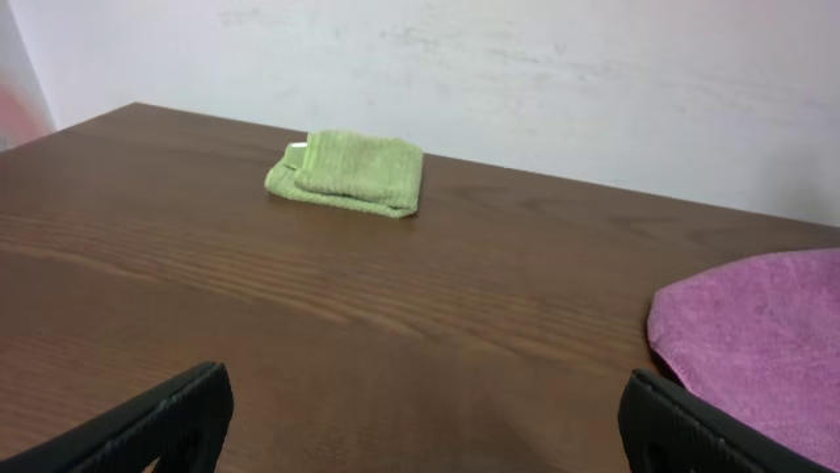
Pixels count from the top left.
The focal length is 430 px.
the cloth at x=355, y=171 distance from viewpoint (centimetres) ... 48
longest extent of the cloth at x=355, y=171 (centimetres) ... 16
